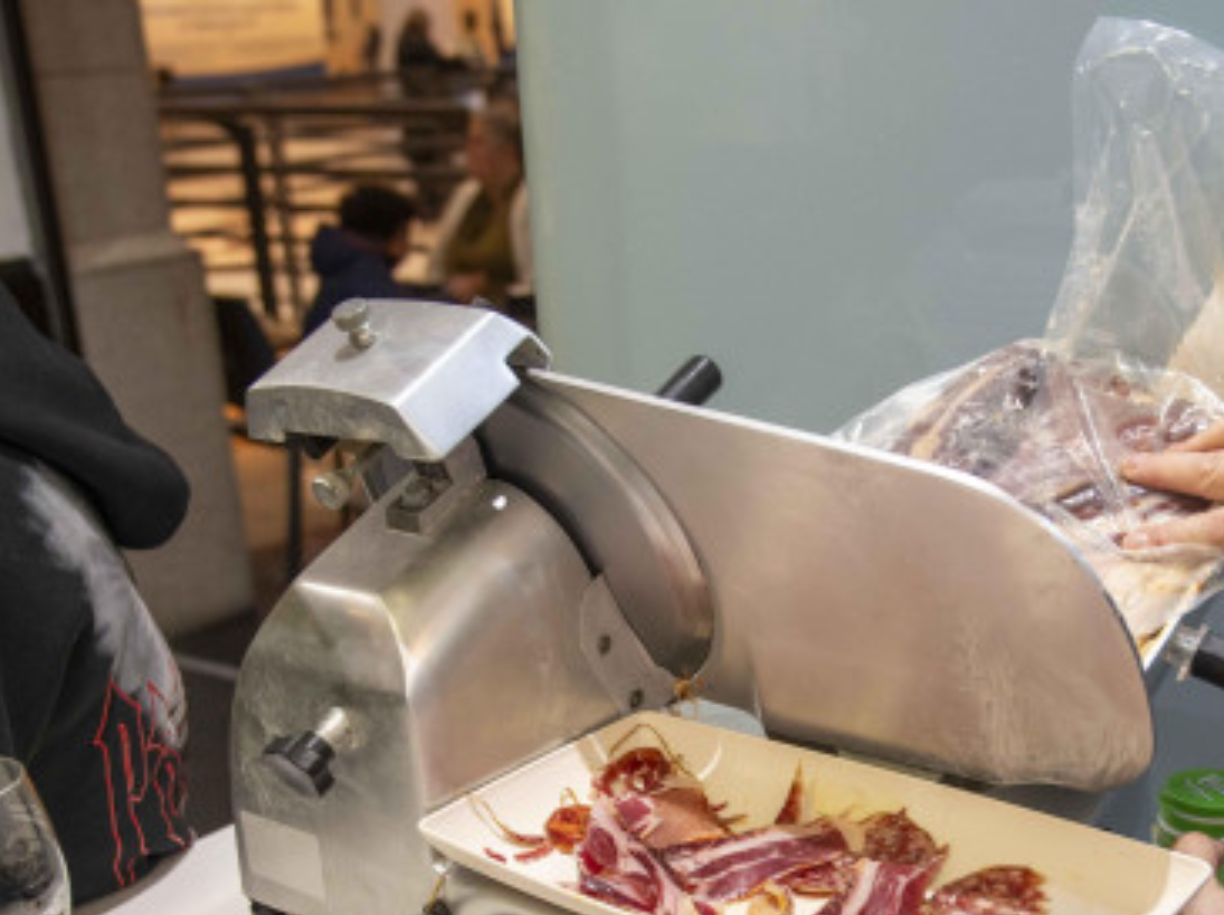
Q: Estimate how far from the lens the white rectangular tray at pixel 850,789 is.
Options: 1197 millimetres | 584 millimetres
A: 1197 millimetres
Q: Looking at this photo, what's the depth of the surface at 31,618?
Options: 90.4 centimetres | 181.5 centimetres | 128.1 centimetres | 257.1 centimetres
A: 128.1 centimetres
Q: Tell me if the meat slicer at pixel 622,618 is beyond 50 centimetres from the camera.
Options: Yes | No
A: Yes
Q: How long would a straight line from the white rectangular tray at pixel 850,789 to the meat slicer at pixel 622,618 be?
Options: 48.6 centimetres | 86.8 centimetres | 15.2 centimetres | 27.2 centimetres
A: 15.2 centimetres
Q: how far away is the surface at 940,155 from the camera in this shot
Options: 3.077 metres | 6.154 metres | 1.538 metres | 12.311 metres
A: 1.538 metres
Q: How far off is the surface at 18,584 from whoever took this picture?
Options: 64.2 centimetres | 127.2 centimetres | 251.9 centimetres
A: 127.2 centimetres
